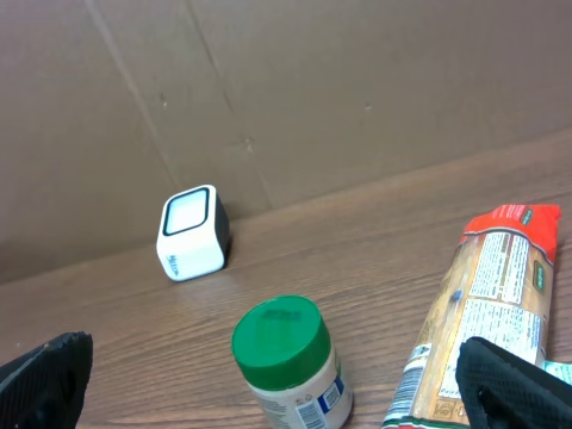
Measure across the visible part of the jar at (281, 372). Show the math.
Physical span ~ 6.1 cm
Edge pixels: (249, 386), (335, 351)
Apparent span = sqrt((335 - 249)**2 + (386 - 351)**2) = 93 px
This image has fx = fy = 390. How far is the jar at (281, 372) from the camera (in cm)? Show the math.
Depth = focal length * physical span / apparent span = 390 * 6.1 / 93 = 25.6 cm
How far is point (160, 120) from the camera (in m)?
0.617
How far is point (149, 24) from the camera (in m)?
0.548
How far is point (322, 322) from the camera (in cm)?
25.6
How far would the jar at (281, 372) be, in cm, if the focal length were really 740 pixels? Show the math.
Depth = focal length * physical span / apparent span = 740 * 6.1 / 93 = 48.5 cm
